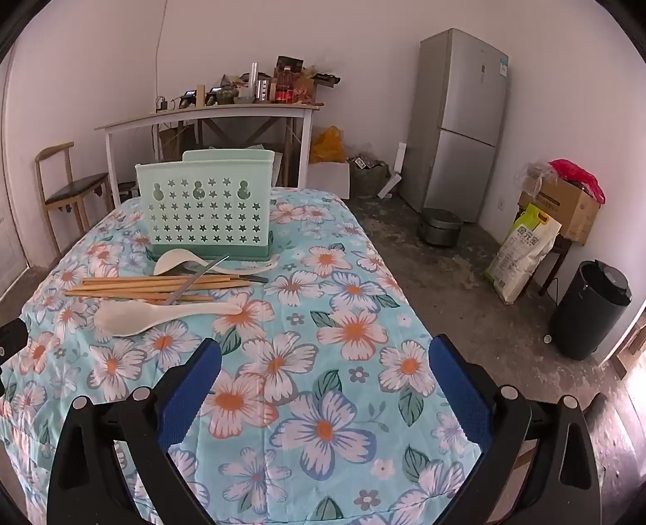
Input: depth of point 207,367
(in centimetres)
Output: 8.8 centimetres.
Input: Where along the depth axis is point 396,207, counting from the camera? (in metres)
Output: 2.103 metres.
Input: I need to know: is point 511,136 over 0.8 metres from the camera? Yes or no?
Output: Yes.
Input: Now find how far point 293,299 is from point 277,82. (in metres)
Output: 1.493 metres.
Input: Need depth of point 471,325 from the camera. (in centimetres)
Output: 99.4 centimetres.
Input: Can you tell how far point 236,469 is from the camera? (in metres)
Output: 0.124 metres.
